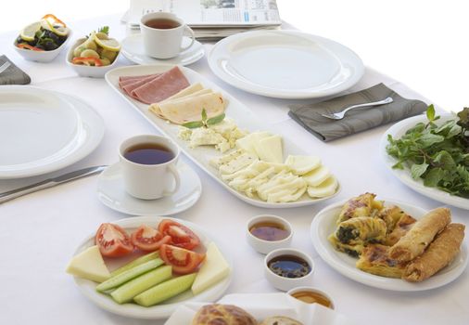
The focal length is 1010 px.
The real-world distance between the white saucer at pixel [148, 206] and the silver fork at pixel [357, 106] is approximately forty-five centimetres.
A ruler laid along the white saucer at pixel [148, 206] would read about fourteen centimetres.
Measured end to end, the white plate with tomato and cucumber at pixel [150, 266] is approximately twenty centimetres.
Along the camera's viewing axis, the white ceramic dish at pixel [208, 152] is one hundred fifty-one centimetres out.
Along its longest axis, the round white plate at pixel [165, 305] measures nineteen centimetres.
